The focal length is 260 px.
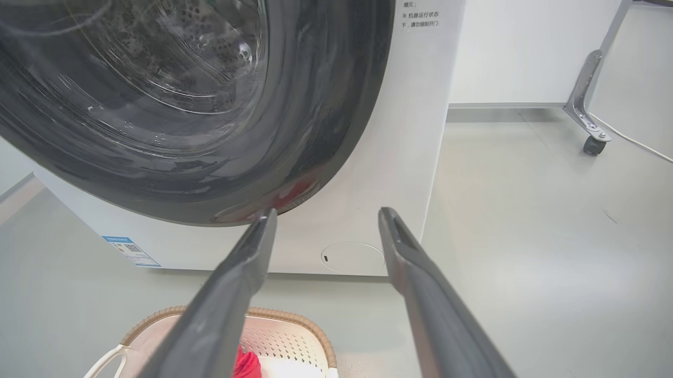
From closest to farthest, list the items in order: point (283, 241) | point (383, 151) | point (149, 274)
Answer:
point (383, 151) → point (283, 241) → point (149, 274)

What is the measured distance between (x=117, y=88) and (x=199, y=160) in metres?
0.142

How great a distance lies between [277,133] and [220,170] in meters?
0.096

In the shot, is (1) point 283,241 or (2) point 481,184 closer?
(1) point 283,241

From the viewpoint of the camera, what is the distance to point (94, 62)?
1.003ft

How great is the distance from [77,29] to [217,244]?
1.144 ft

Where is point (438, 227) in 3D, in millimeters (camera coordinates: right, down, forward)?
(249, 44, 630)

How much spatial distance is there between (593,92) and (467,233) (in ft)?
2.285

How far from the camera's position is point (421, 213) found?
14.99 inches

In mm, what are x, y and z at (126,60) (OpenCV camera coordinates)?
(-260, -185, 309)

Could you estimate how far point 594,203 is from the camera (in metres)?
0.622

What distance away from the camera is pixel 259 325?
36.6 cm

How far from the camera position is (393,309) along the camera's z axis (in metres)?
0.490

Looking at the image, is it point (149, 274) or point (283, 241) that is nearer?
point (283, 241)

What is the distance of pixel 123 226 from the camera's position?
46.1 centimetres

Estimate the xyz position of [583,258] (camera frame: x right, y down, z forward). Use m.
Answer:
(0.519, 0.103, 0.521)

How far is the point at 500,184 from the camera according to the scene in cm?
71.7

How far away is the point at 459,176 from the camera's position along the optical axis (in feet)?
2.495

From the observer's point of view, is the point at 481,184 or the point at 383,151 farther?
the point at 481,184

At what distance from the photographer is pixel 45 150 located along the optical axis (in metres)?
0.318

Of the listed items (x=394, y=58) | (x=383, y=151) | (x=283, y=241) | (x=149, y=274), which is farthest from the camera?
(x=149, y=274)

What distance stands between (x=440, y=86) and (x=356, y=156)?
0.117 m

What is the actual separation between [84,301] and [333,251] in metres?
0.593
